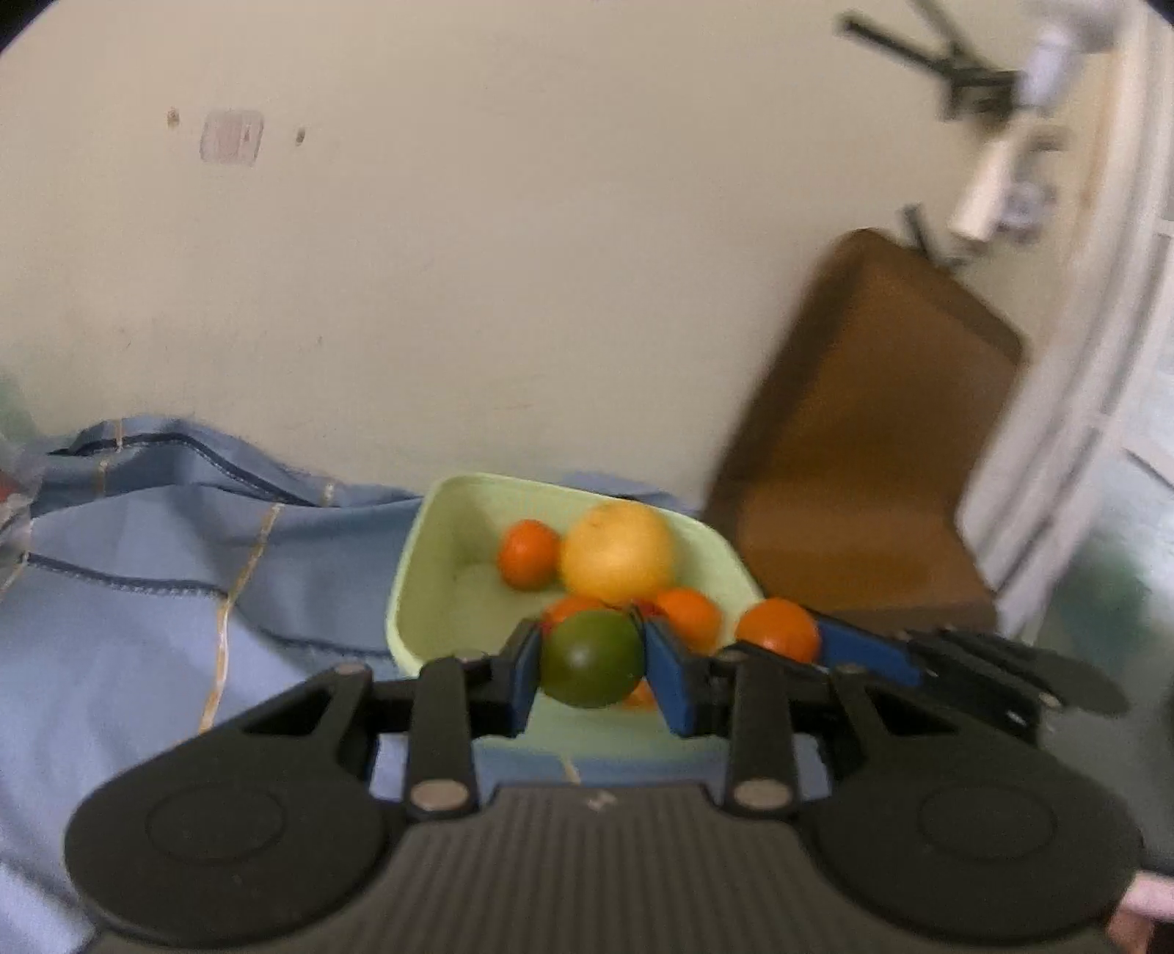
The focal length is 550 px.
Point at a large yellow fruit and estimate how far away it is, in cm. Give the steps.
Location: (618, 551)
Edge pixels: (559, 550), (678, 557)
Size in the image = √((678 - 559)² + (557 - 550)²) = 119 px
Real size ≈ 6.5 cm
Depth = focal length × real size / size in the image = 550 × 6.5 / 119 = 30.0 cm
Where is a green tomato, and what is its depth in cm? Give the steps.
Location: (591, 658)
Edge pixels: (592, 610), (592, 709)
Size in the image = 709 - 610 = 99 px
Real size ≈ 2.8 cm
Depth = focal length × real size / size in the image = 550 × 2.8 / 99 = 15.6 cm
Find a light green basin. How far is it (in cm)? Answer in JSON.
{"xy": [425, 543], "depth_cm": 24.9}
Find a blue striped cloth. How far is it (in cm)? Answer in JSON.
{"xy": [147, 587], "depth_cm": 19.7}
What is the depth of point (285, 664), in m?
0.195
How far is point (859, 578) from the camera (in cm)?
41.4
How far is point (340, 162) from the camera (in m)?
0.213
